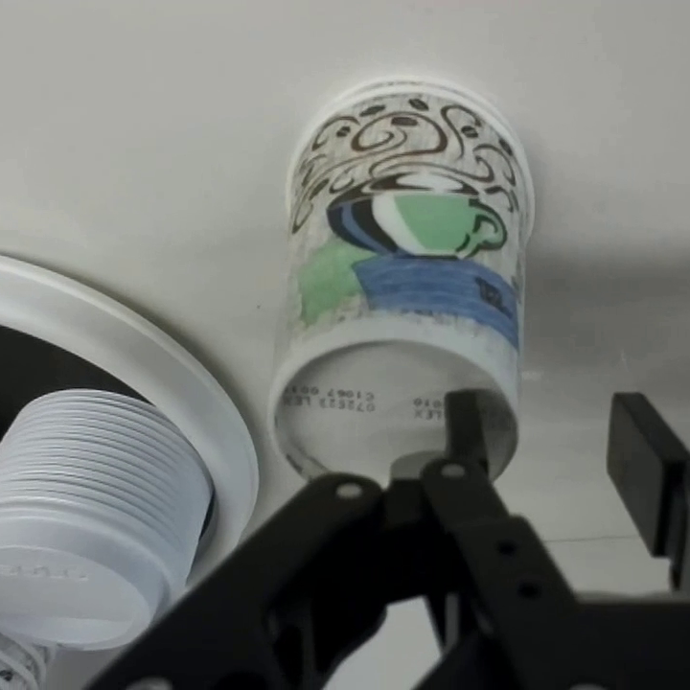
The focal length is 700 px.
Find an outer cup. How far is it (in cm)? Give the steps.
Pixel: (410, 178)
Edge pixels: (288, 273), (522, 290)
Apparent size = √((522 − 288)² + (290 − 273)²) = 235 px
Real size ≈ 6.3 cm
Depth = focal length × real size ÷ apparent size = 700 × 6.3 ÷ 235 = 18.8 cm
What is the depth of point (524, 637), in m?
0.078
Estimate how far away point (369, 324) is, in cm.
15.9
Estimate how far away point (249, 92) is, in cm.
24.3
